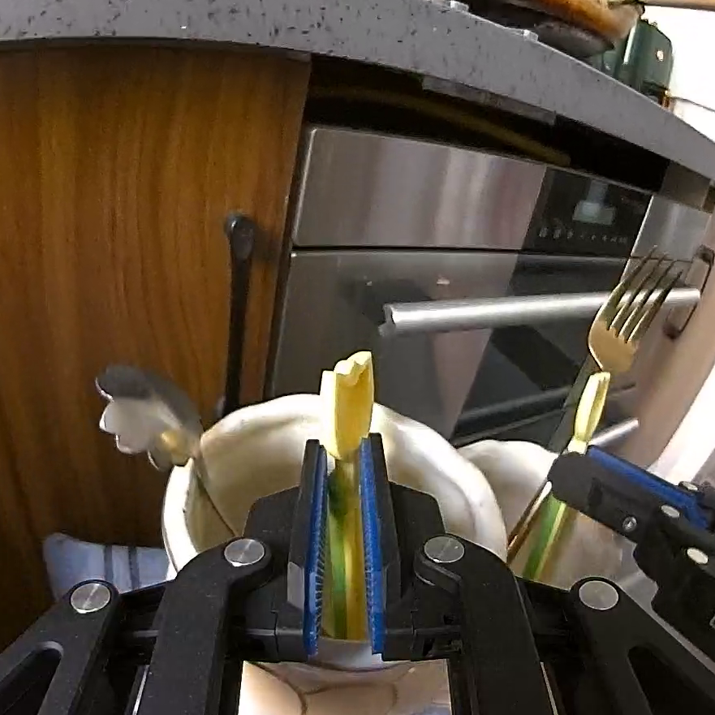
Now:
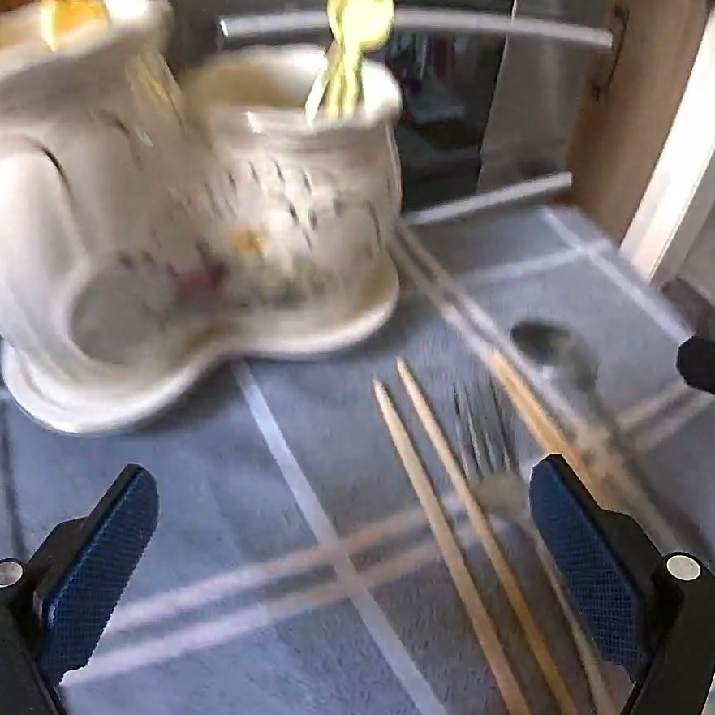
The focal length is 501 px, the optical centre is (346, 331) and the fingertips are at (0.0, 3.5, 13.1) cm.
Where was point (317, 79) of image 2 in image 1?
[545, 479]
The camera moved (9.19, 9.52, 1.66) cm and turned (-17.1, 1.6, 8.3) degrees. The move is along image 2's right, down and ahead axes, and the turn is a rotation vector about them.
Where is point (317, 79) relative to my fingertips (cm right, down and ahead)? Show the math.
In image 1: (545, 479)
Lens distortion: too large to triangulate
Estimated depth ≈ 18.2 cm
Right of the camera ≈ -1.1 cm
Down from the camera ≈ -10.1 cm
Offset = (right, down, depth) - fingertips = (-1.1, -10.1, 18.2) - (0.0, 3.5, 13.1) = (-1.1, -13.6, 5.1) cm
Would the fingertips close on that exact spot? no
